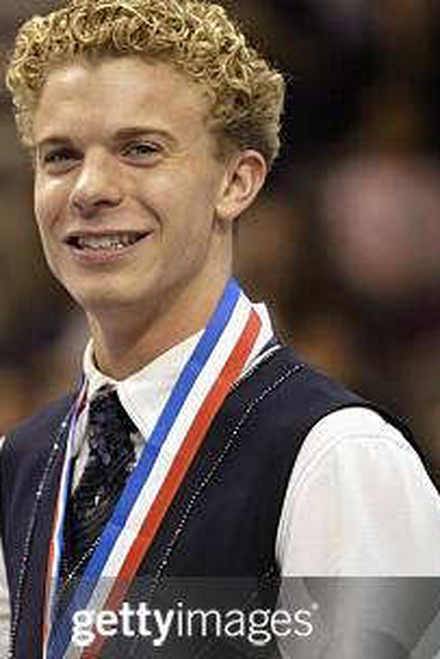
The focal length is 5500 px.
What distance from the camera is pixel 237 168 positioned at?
5.89m

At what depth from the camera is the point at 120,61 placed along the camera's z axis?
18.8ft

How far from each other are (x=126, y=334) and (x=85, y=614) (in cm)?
37

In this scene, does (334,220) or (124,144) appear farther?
(334,220)

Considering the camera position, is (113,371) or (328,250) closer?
(113,371)

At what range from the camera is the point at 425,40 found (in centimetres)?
1675

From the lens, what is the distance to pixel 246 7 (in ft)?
53.3

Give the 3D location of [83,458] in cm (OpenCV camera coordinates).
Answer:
(-15, 14, 596)

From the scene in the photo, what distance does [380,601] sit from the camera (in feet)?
17.8

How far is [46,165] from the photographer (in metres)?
5.87

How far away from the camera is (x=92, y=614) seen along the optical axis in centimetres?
563

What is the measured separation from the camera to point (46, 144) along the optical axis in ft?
19.2

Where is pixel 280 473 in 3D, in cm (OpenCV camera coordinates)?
(6, 14, 553)

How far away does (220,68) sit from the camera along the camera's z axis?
577 centimetres

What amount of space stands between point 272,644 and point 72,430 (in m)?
0.61

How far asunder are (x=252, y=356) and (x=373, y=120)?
10872 mm

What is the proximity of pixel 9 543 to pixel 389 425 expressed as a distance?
2.29 feet

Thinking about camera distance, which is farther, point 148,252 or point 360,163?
point 360,163

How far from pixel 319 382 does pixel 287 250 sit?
9.21 m

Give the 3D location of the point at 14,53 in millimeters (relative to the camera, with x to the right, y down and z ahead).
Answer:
(-226, -303, 6039)

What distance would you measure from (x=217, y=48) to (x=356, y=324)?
371 inches
